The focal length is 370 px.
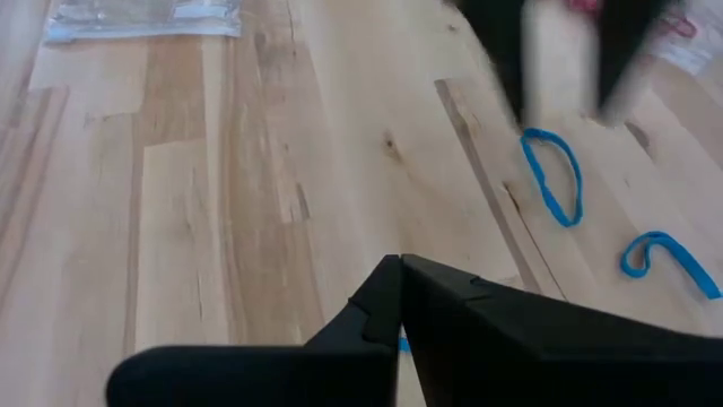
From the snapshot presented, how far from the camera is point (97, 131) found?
0.26 m

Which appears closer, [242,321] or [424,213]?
[242,321]

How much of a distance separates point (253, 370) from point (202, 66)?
0.32m

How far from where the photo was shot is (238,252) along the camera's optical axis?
0.22m

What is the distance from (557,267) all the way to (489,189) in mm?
64

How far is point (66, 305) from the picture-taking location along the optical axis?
200 mm

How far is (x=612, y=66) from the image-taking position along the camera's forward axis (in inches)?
6.81

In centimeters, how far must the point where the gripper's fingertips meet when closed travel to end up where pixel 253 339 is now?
12.2

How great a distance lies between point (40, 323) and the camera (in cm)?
19.4

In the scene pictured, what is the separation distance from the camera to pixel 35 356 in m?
0.19

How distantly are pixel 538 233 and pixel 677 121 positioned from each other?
0.16m

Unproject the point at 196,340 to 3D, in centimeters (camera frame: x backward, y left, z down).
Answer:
(-19.3, 8.9, 7.2)

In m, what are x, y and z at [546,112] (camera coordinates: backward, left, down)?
(-0.281, -0.141, -0.072)

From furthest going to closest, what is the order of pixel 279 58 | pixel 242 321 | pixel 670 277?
pixel 279 58 → pixel 670 277 → pixel 242 321

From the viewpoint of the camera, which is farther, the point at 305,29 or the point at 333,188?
the point at 305,29

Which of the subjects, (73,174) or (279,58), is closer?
(73,174)

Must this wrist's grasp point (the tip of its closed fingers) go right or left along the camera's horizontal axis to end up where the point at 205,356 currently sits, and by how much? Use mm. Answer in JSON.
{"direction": "left", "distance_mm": 26}

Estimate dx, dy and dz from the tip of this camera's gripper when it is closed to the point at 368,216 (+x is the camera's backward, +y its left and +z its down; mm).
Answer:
(-125, 7, -12)

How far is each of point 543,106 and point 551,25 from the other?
4.11 inches

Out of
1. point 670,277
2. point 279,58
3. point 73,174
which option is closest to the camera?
point 670,277

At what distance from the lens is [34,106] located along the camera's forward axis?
0.27 meters

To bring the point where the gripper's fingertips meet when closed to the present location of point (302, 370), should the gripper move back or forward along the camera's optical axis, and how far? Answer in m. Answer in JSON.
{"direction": "back", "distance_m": 0.075}

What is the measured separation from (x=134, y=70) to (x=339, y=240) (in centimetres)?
22.2

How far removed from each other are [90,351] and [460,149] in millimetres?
251

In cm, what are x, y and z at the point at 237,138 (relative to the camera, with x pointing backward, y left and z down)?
(-26.1, 9.0, -4.8)

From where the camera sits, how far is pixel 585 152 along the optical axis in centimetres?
26.4

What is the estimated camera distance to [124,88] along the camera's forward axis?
281 millimetres
